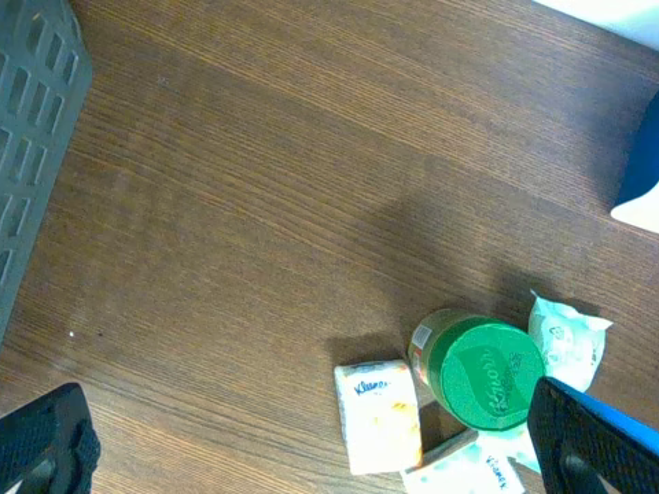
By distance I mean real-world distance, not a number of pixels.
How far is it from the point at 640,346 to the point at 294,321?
27.9cm

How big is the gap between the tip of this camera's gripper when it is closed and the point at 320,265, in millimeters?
257

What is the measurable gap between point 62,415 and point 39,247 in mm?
310

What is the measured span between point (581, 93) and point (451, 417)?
0.282 m

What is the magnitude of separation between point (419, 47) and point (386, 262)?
17.6cm

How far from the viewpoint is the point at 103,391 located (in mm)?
338

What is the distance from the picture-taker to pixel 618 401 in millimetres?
362

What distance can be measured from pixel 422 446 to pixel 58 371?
0.289 meters

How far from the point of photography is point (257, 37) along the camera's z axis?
13.97 inches

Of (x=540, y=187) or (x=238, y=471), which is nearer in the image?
(x=238, y=471)

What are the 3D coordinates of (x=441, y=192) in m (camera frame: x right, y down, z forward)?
(0.089, -0.043, 0.359)

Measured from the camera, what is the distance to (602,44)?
371 mm

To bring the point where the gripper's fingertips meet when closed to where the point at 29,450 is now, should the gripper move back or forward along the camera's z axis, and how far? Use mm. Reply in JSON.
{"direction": "back", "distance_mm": 21}

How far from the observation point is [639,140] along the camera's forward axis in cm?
36.6

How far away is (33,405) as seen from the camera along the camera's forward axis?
7.7 centimetres

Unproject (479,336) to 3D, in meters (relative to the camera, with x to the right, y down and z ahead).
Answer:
(0.091, 0.055, 0.273)

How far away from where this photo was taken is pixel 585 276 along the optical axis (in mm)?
364

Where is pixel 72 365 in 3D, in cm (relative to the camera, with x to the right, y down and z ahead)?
(-20.0, 9.2, 33.7)

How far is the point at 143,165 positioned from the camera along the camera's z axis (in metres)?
0.346

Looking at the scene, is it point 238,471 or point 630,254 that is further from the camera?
point 630,254

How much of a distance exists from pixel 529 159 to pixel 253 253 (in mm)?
234

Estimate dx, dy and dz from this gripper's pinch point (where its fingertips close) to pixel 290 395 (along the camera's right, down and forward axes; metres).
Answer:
(-0.026, 0.082, 0.251)

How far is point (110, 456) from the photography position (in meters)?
0.336

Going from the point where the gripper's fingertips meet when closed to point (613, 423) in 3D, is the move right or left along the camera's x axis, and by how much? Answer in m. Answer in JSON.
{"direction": "right", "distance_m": 0.052}
